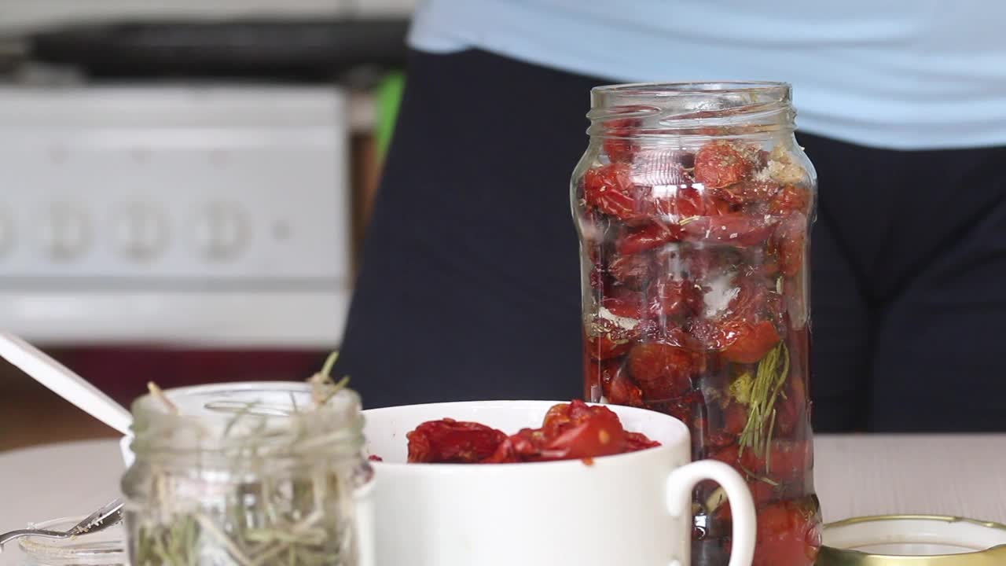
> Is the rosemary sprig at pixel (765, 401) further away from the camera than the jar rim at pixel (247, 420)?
yes
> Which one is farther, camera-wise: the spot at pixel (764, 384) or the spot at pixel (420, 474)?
the spot at pixel (764, 384)
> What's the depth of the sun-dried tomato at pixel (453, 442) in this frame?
0.622 m
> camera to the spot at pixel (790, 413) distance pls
0.670 m
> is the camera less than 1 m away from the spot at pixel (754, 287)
yes
